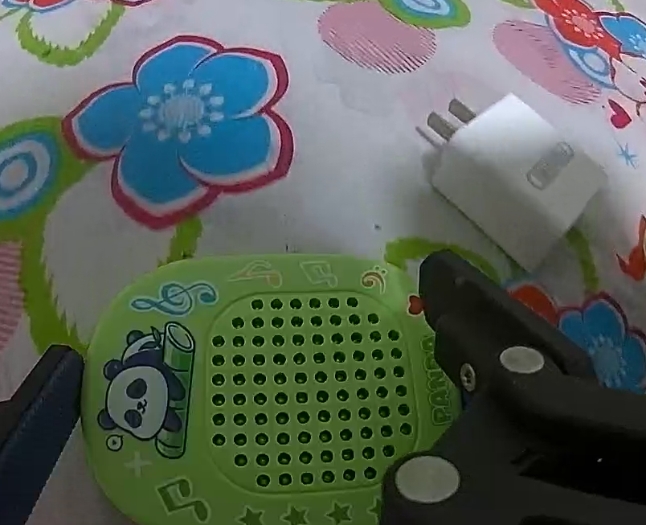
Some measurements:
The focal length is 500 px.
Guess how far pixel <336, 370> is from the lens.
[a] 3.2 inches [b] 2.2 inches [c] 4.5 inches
c
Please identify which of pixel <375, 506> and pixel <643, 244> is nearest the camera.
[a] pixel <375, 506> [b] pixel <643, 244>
a
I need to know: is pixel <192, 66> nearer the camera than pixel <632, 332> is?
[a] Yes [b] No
b
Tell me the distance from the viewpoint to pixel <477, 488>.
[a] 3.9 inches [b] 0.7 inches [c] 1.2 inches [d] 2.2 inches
d
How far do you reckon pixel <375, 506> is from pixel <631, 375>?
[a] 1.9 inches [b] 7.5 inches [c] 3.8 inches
c
